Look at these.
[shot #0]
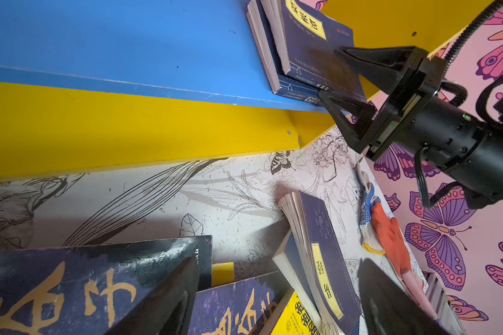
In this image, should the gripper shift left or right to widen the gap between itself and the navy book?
right
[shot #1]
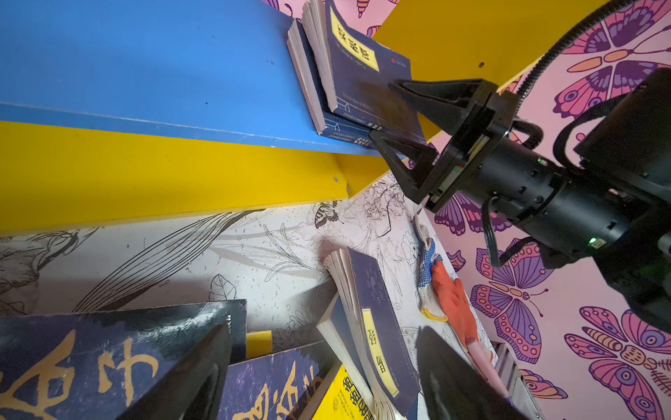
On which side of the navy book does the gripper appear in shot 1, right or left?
right
